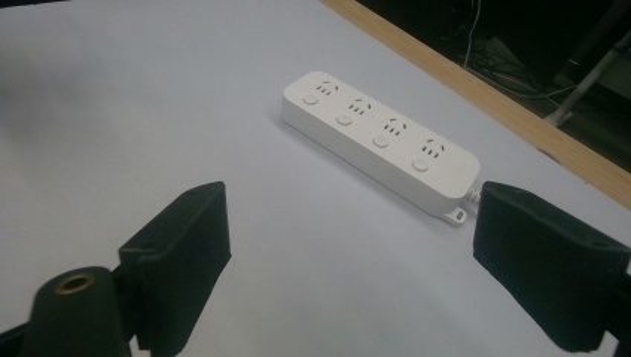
What's the span of the white power strip along its longest direction? Answer: approx. 19.8 cm
